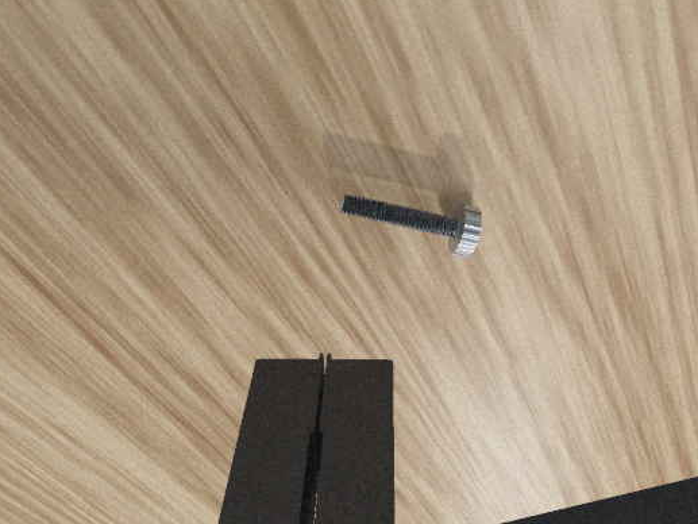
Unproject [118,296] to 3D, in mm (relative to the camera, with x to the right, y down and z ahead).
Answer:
(-72, 11, 194)

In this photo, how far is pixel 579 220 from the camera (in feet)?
0.554

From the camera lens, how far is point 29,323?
202 millimetres

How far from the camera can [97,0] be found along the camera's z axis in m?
0.137

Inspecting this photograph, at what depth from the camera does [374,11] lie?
13.5cm

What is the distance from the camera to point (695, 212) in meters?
0.165

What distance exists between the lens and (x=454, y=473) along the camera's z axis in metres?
0.249

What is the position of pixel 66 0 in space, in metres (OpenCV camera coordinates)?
(-0.064, -0.059, 0.138)

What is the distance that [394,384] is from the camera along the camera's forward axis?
21.6 cm

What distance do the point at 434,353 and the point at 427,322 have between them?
15mm

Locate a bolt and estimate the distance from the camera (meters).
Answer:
(454, 227), 0.161 meters

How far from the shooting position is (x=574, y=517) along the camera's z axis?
1.912 feet
